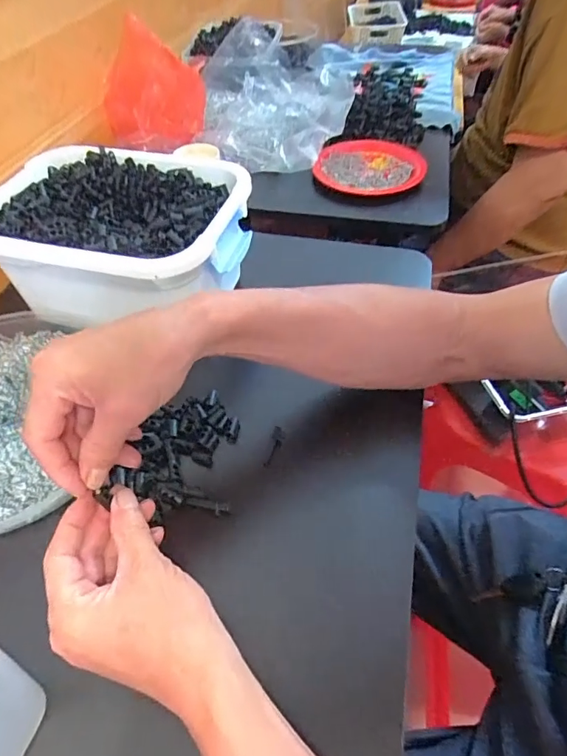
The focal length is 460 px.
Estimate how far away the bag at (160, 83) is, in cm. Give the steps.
Edges: (134, 16), (134, 148)
Actual size ≈ 18.8 cm
Apparent size = 148 − 16 = 132 px
Depth = focal length × actual size ÷ apparent size = 460 × 18.8 ÷ 132 = 65.5 cm
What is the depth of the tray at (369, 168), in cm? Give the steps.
Edges: (312, 168), (427, 168)
Actual size ≈ 17.7 cm
Apparent size = 427 − 312 = 115 px
Depth = focal length × actual size ÷ apparent size = 460 × 17.7 ÷ 115 = 70.8 cm
